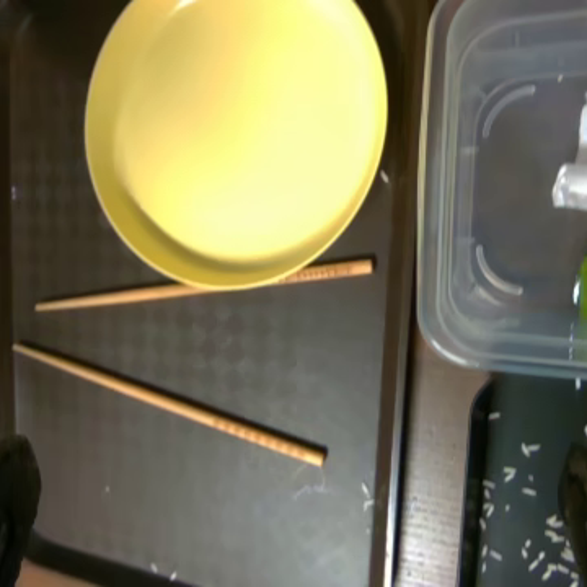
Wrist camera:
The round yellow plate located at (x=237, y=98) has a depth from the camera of 0.31 m.
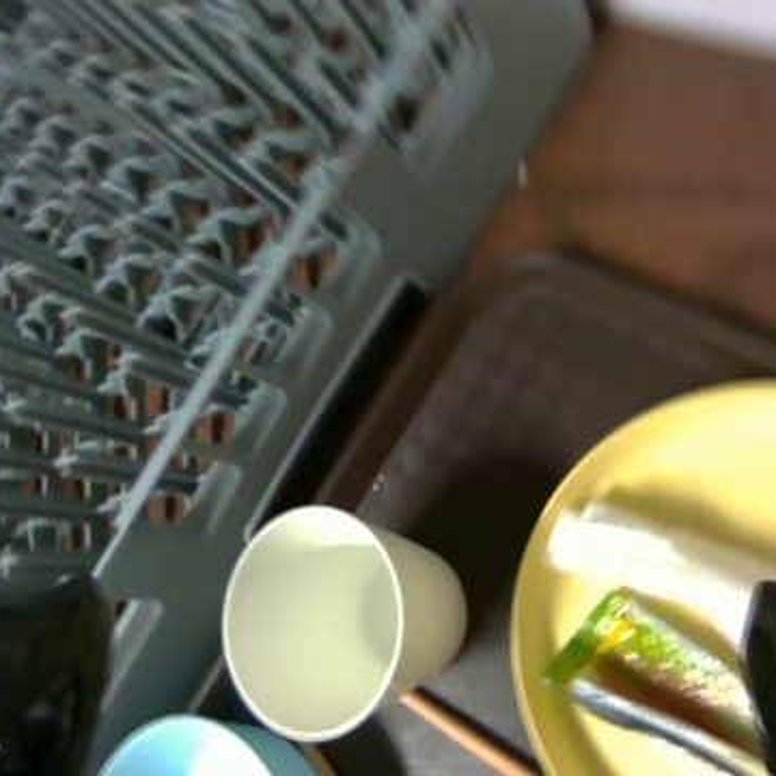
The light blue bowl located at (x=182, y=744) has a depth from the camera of 0.32 m.
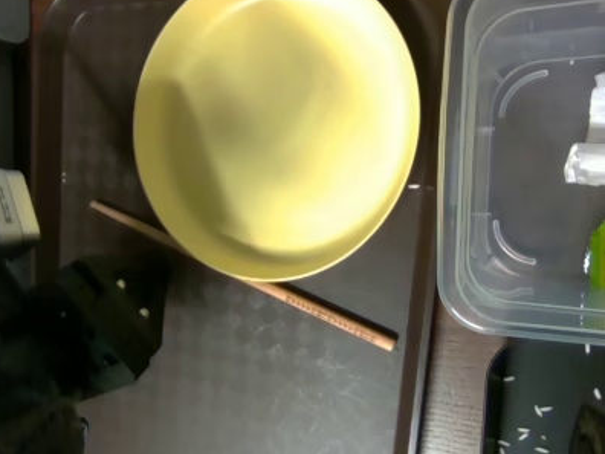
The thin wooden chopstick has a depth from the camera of 0.32 m.
